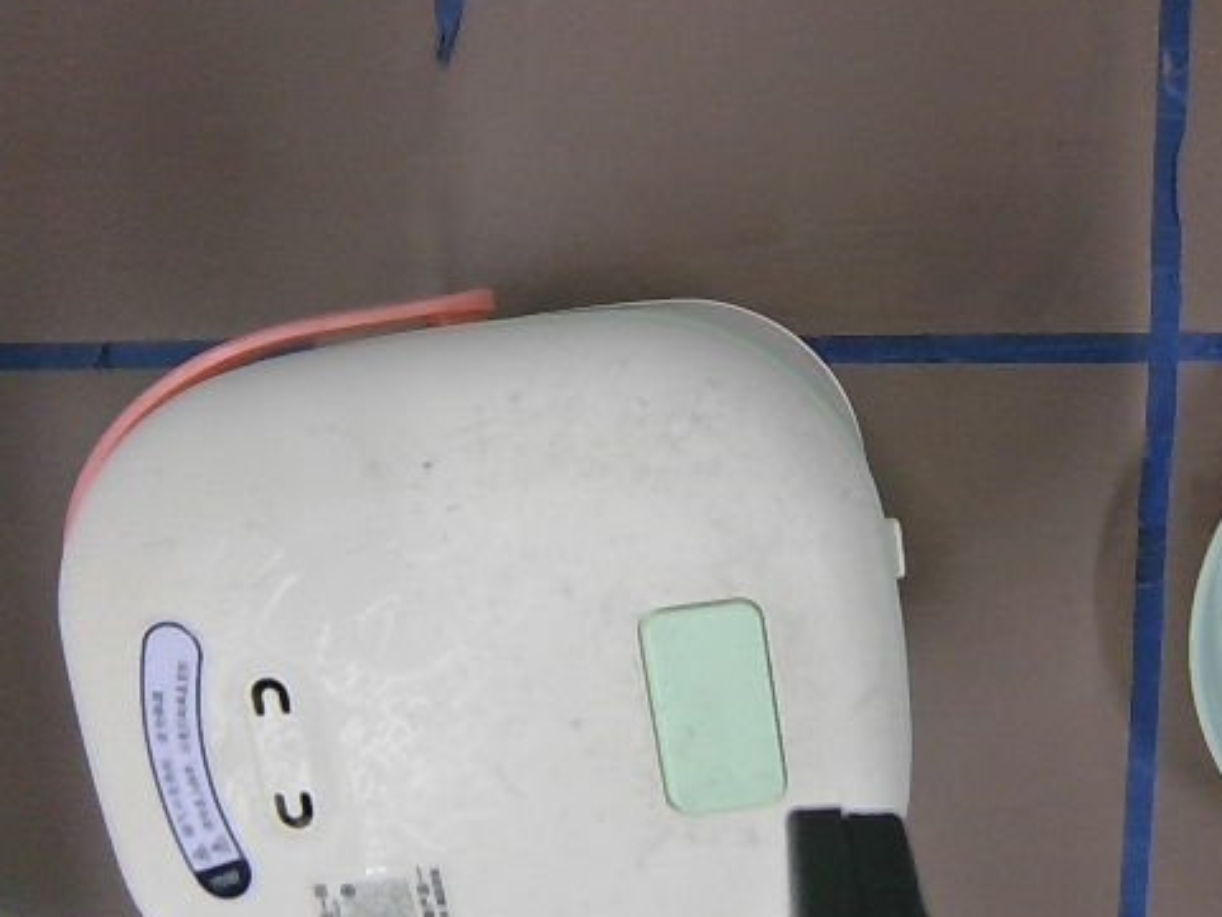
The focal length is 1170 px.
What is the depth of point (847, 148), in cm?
40.3
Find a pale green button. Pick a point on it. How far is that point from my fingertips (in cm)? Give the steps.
Where the fingertips would meet: at (846, 890), depth: about 16.0 cm
Pale green button: at (715, 717), depth: about 24.4 cm
Ahead = object depth - fingertip depth = 24.4 - 16.0 = 8.4 cm
Right of the fingertips: about -2.2 cm
Down from the fingertips: about -0.4 cm
Total distance = sqrt(ahead^2 + right^2 + down^2) = sqrt(8.4^2 + (-2.2)^2 + (-0.4)^2) = 8.7 cm
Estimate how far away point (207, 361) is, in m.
0.283
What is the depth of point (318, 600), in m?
0.245
